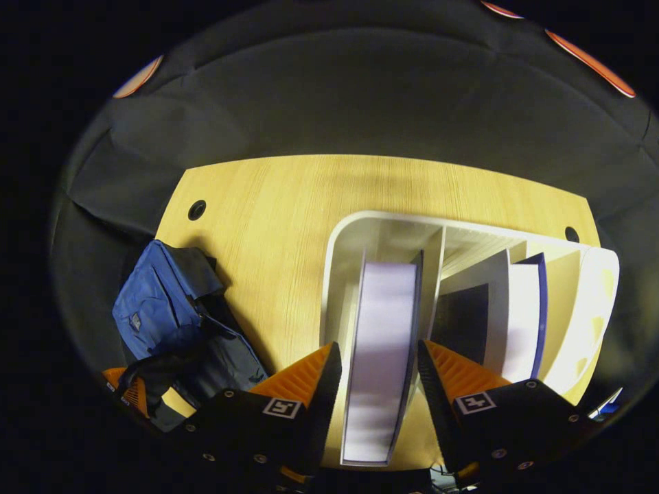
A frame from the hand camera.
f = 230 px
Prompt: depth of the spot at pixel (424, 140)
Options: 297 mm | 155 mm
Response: 297 mm

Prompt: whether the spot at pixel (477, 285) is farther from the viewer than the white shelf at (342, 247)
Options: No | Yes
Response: No

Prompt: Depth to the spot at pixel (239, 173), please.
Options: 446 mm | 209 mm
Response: 446 mm

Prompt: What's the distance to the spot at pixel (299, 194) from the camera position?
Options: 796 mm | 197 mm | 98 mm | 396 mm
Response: 396 mm

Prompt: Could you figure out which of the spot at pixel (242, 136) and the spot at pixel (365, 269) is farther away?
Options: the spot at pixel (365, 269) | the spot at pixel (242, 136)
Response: the spot at pixel (242, 136)

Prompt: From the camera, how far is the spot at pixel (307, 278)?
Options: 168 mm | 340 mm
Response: 340 mm

